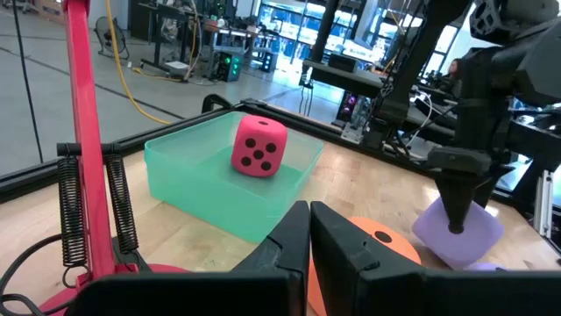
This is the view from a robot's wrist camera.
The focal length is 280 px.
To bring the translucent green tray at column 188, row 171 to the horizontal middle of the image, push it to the right.
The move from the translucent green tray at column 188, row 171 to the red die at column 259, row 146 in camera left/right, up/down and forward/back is 6.9 centimeters right, 3.5 centimeters up and 12.6 centimeters forward.
